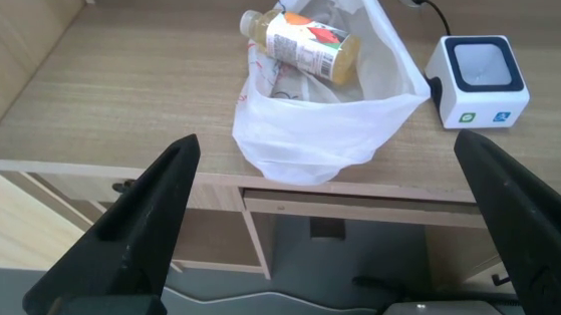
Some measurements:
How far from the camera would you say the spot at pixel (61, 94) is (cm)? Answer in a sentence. The spot at pixel (61, 94) lies at roughly 45.5 centimeters from the camera.
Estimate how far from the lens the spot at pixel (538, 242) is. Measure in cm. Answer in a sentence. Along the camera's viewing axis, the spot at pixel (538, 242) is 8.0 centimeters out.
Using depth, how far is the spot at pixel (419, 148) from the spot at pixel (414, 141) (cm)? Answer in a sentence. The vector from the spot at pixel (419, 148) to the spot at pixel (414, 141) has a length of 1.1 centimeters.
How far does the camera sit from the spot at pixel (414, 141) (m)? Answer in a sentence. Seen from the camera, the spot at pixel (414, 141) lies at a depth of 0.402 meters.
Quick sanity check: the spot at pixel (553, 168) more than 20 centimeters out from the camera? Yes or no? Yes
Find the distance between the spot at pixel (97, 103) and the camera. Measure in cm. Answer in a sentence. Relative to the camera, the spot at pixel (97, 103) sits at a depth of 44.5 centimeters.
